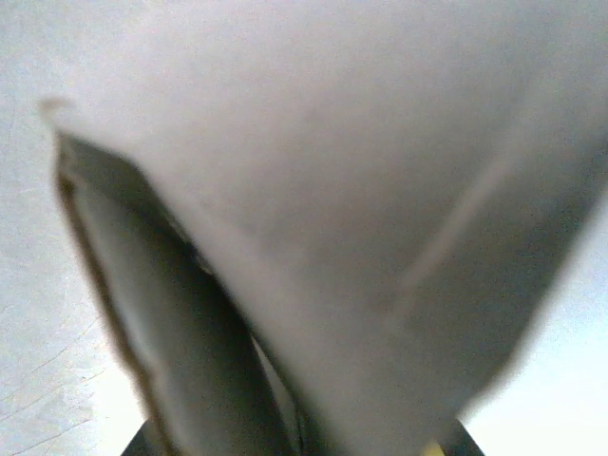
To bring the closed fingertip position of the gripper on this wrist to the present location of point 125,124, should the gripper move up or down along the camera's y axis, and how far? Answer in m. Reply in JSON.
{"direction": "up", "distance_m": 0.086}

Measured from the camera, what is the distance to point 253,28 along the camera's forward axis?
19.4 cm

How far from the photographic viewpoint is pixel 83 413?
20.2cm

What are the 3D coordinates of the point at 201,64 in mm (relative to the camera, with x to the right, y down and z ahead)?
(-50, -86, 192)

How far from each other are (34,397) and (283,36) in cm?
22.6

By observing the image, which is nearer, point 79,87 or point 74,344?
point 79,87

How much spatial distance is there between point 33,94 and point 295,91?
121mm

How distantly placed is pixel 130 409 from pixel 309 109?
19.9 centimetres

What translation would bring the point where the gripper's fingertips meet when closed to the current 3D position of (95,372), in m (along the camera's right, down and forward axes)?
(-0.111, 0.043, 0.108)

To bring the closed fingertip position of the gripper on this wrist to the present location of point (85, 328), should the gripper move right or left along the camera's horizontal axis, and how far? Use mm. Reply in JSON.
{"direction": "left", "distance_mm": 112}

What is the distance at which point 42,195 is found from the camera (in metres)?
0.173

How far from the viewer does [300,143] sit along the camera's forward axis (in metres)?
0.197

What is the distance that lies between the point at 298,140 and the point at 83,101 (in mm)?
105

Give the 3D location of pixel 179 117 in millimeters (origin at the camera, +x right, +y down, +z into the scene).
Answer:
(-61, -57, 189)

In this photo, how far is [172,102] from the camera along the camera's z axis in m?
0.189

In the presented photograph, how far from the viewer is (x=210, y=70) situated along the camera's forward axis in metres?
0.193

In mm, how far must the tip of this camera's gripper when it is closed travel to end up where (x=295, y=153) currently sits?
128

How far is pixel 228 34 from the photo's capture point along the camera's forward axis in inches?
7.63

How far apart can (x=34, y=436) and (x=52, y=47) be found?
0.193m

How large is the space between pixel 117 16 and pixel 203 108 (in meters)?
0.056

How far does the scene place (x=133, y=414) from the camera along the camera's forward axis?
21.6 centimetres

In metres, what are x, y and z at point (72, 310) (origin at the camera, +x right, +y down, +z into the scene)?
(-0.116, 0.041, 0.189)

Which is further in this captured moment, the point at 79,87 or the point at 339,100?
the point at 339,100

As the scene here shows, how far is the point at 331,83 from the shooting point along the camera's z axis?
0.655ft

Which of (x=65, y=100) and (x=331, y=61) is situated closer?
(x=65, y=100)
